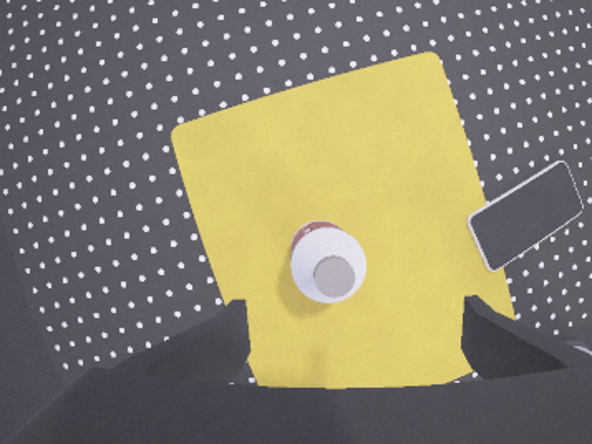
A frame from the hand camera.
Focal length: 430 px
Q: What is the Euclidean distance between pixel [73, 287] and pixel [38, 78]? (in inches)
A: 10 in.
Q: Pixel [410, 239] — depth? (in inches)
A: 18 in.
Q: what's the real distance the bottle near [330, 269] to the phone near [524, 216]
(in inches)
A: 11 in.
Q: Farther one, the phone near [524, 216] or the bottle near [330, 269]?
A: The phone.
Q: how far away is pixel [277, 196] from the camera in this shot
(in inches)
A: 18 in.
